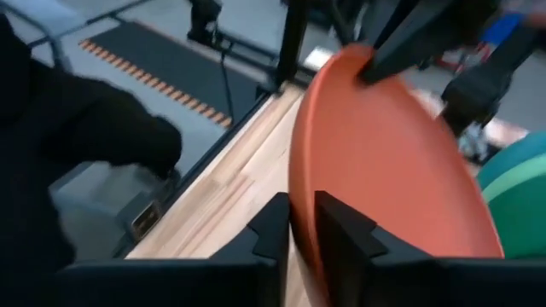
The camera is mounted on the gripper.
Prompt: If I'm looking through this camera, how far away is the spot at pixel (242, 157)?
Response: About 49.1 cm

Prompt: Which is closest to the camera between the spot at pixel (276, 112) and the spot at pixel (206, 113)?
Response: The spot at pixel (276, 112)

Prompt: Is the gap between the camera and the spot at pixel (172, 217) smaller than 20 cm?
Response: No

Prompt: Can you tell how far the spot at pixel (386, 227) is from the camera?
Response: About 14.5 cm

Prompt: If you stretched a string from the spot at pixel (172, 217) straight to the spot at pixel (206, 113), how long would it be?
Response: About 128.8 cm

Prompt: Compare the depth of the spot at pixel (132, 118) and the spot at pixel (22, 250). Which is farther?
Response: The spot at pixel (132, 118)

